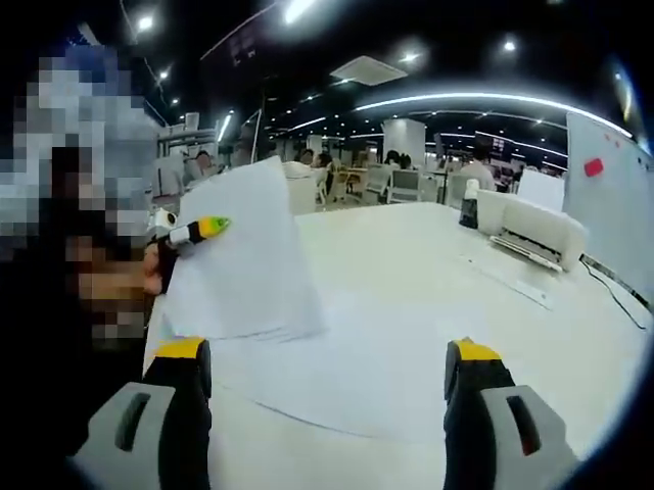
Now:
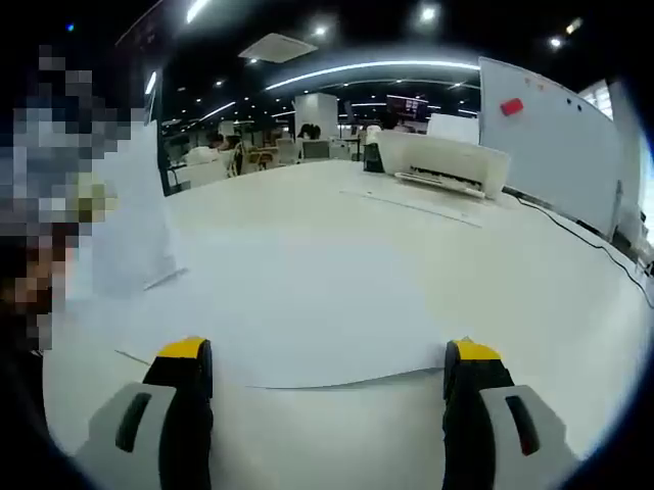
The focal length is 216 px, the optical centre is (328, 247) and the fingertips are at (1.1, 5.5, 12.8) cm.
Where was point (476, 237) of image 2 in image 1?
[549, 323]
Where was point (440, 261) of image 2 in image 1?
[520, 348]
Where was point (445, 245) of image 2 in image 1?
[525, 331]
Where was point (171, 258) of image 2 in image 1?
[314, 317]
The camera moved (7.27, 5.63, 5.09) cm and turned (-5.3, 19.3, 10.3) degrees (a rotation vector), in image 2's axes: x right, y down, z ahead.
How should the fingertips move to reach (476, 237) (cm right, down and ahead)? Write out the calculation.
In image 1: (549, 323)
Lens distortion: too large to triangulate
Depth by eye ~ 25.6 cm
Right of the camera ~ 21.3 cm
Down from the camera ~ -1.5 cm
Offset = (right, down, depth) - fingertips = (21.3, -1.5, 25.6) - (1.1, 5.5, 12.8) = (20.2, -7.0, 12.8) cm
Would closing now pinch that exact spot? no
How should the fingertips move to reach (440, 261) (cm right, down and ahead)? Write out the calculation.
In image 1: (520, 348)
Lens distortion: too large to triangulate
Depth by eye ~ 20.1 cm
Right of the camera ~ 11.7 cm
Down from the camera ~ 1.5 cm
Offset = (right, down, depth) - fingertips = (11.7, 1.5, 20.1) - (1.1, 5.5, 12.8) = (10.6, -4.0, 7.3) cm
Would closing now pinch that exact spot? no
